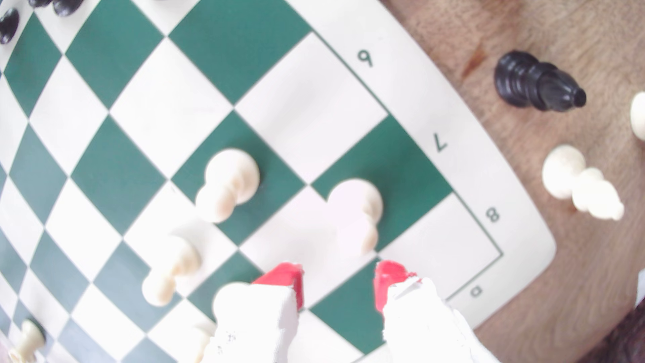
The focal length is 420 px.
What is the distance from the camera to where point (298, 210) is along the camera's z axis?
14.6 centimetres

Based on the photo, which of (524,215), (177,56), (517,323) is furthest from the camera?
(517,323)

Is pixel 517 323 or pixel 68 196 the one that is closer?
pixel 68 196

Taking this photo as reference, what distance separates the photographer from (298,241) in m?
0.150

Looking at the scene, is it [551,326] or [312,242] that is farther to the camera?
[551,326]

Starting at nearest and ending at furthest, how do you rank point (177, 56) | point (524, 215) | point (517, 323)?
point (177, 56) < point (524, 215) < point (517, 323)

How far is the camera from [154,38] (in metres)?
0.123

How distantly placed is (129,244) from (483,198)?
0.462 ft

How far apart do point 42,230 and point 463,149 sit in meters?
0.189

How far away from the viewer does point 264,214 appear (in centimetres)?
14.6

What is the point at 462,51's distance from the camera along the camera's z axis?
12.8 centimetres

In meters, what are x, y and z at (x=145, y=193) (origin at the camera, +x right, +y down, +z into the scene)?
(-0.073, 0.001, 0.143)

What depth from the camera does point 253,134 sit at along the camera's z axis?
0.136m

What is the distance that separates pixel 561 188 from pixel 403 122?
0.065 metres

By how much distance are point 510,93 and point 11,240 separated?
0.801ft

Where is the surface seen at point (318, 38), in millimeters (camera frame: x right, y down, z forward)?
(-7, -49, 125)

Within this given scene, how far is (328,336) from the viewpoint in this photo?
0.544ft

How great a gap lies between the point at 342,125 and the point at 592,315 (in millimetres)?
164

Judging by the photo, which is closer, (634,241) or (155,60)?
(155,60)

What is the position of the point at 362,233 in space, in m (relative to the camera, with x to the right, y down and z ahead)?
(0.007, 0.013, 0.119)

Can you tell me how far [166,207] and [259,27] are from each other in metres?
0.075

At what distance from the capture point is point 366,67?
0.129m

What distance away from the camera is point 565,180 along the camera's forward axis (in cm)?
13.2
